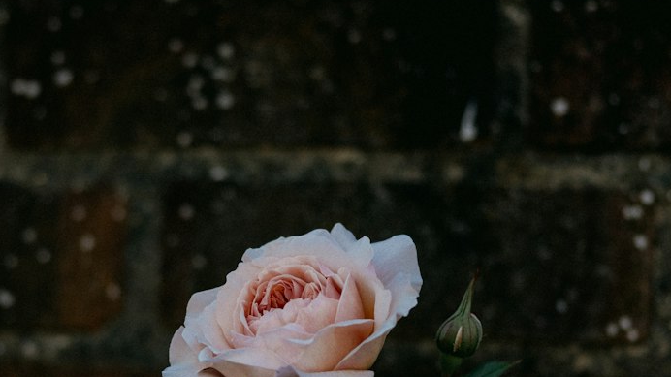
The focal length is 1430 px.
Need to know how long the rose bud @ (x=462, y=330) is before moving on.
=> approximately 0.027 metres
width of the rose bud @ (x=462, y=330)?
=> approximately 0.013 metres
